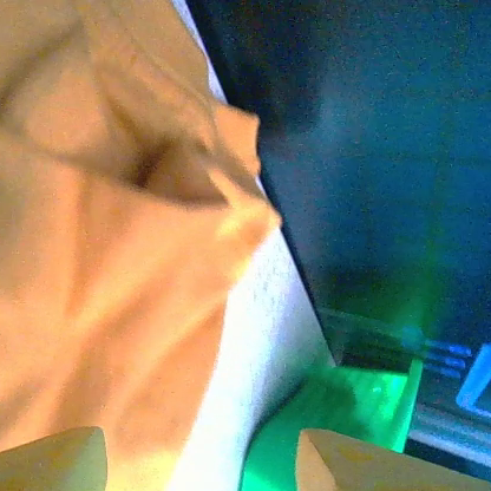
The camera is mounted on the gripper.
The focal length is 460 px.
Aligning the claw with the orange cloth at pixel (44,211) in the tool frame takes 4.6 centimetres left and 3.1 centimetres up.
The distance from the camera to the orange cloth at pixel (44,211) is 13.2 centimetres.
